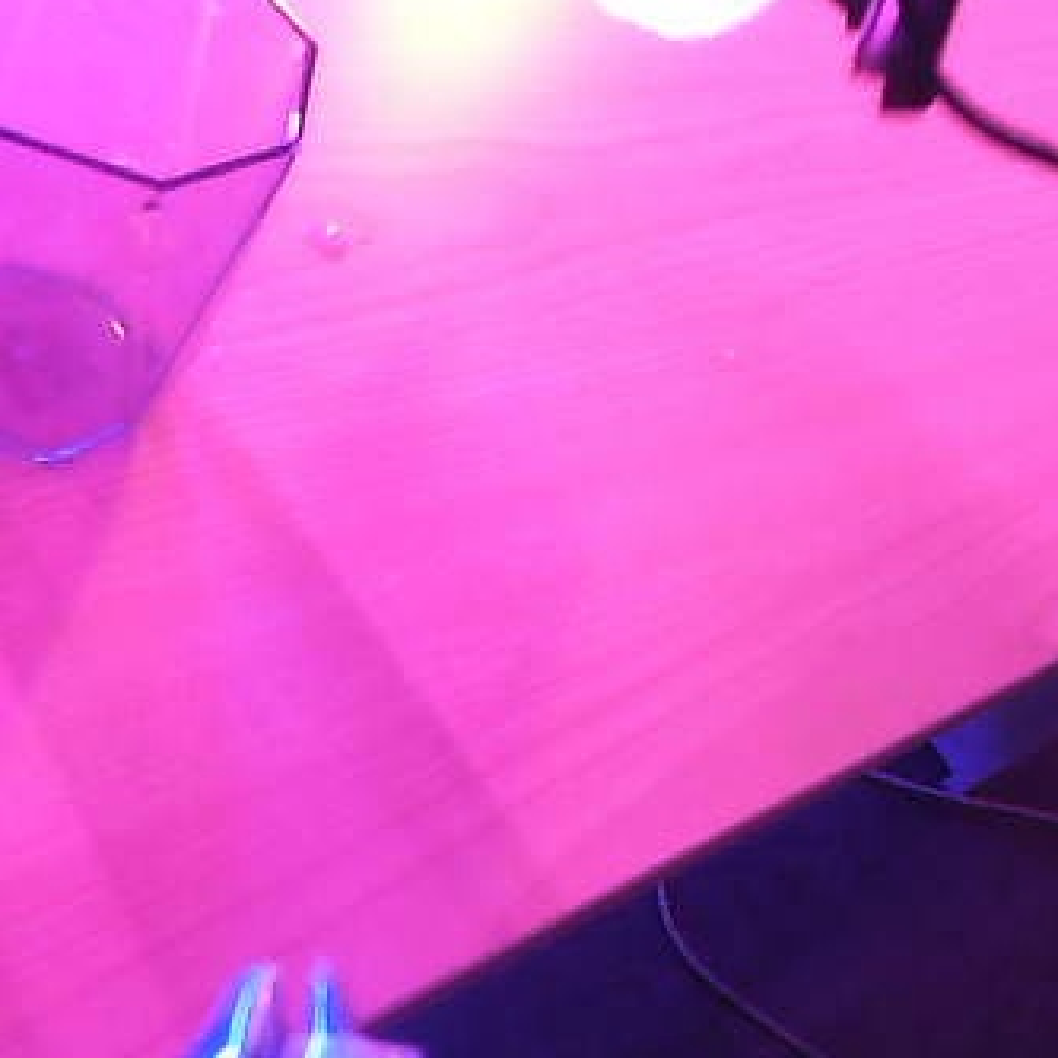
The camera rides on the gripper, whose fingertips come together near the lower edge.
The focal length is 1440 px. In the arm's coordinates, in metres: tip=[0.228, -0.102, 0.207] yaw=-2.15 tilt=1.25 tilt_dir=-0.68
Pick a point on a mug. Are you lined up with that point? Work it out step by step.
Mug: at (7, 163)
Going straight down, the gripper lands: below the image
Error right in the image: about -0.046 m
Error up in the image: about 0.171 m
Image right, in the arm's axes = (cos(yaw), sin(yaw)) = (cos(-2.15), sin(-2.15)) = (-0.547, -0.837)
Image up, in the arm's axes = (-sin(yaw), cos(yaw)) = (0.837, -0.547)
Move = error right * image right + error up * image up = -0.046 * (-0.547, -0.837) + 0.171 * (0.837, -0.547) = (0.168, -0.055) m
New position = tip + move = (0.228, -0.102) + (0.168, -0.055) = (0.396, -0.157) m
Length of the move = sqrt(0.168^2 + (-0.055)^2) = 0.177 m
Lined up (within 0.02 m)? 0.177 >= 0.02, so no
